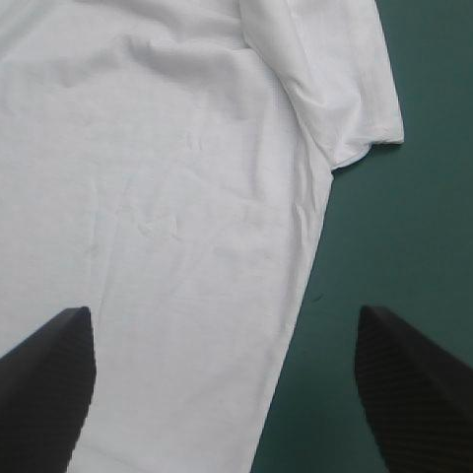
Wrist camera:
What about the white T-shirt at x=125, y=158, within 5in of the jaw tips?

Nope

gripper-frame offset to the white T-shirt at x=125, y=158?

3.0in left / 1.0in down / 11.3in forward

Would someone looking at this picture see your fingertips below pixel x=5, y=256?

Yep

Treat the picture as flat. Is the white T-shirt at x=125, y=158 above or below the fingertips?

Above

